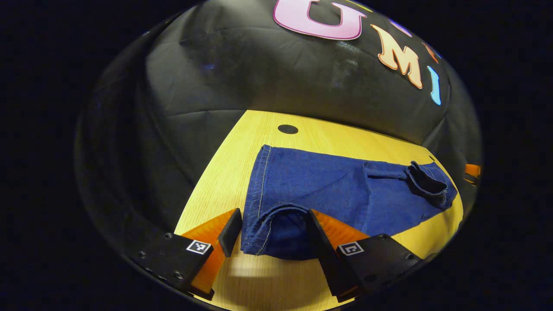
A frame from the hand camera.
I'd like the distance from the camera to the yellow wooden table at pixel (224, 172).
It's about 21.1 cm away.

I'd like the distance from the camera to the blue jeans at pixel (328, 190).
It's about 18.7 cm away.

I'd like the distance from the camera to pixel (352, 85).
It's about 34.8 cm away.

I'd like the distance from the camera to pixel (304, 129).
It's about 38.6 cm away.

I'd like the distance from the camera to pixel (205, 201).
It's about 16.0 cm away.

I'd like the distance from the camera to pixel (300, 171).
It's about 21.8 cm away.

